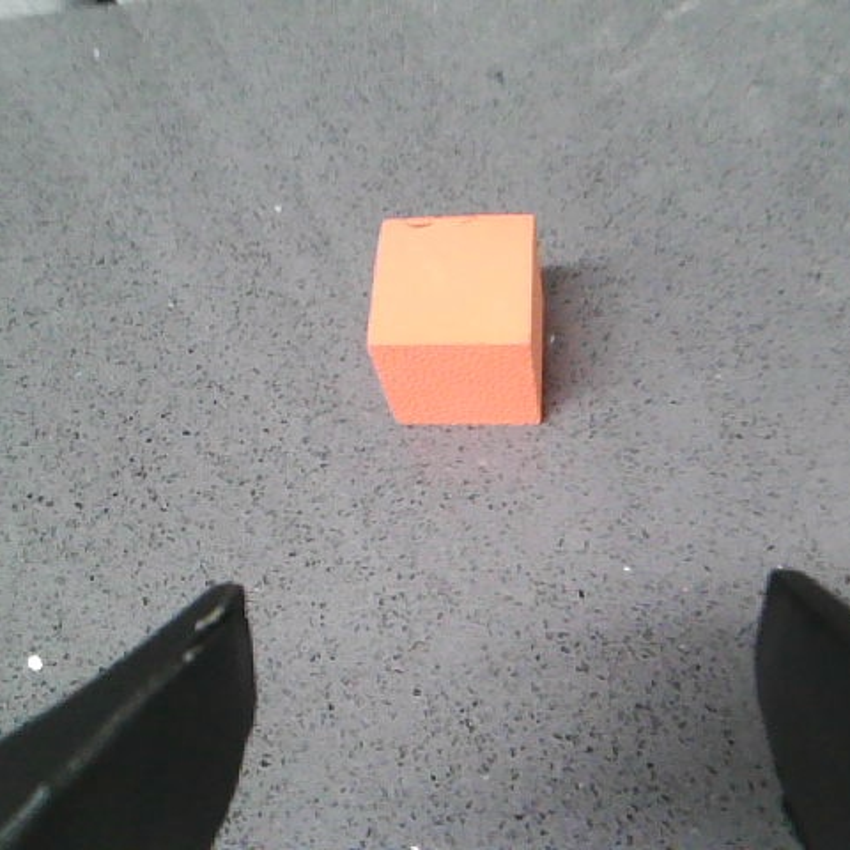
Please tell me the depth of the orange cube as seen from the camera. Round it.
Close to 0.31 metres.

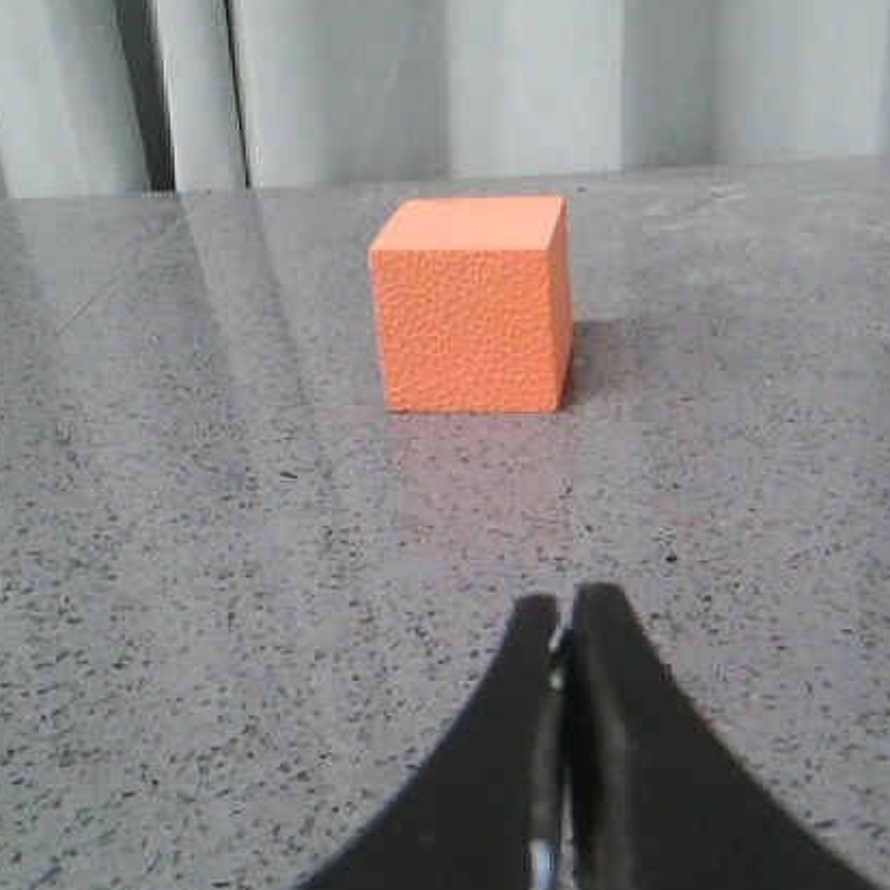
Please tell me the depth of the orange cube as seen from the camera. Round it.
Close to 0.34 metres.

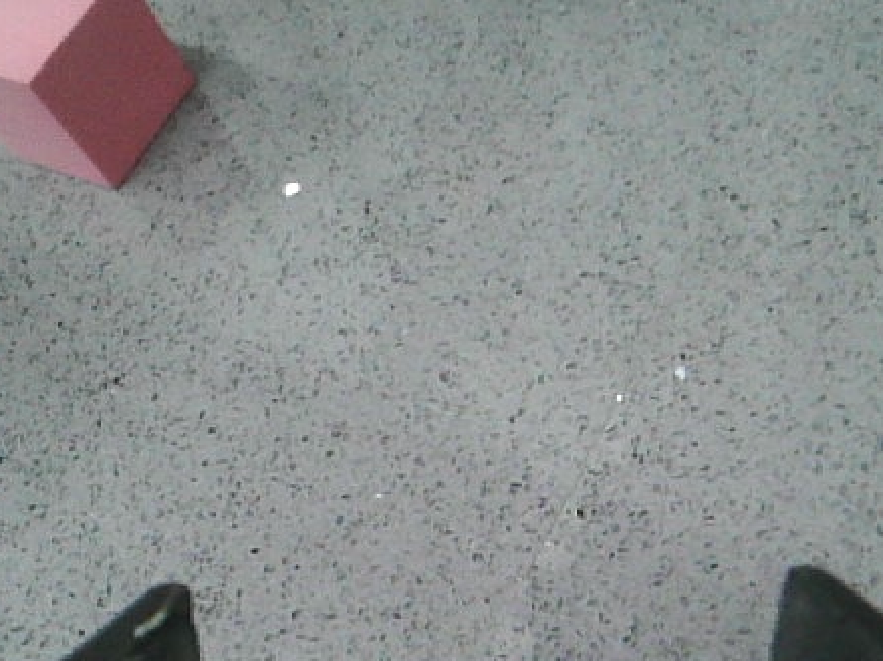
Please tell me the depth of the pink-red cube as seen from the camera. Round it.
Close to 0.35 metres.

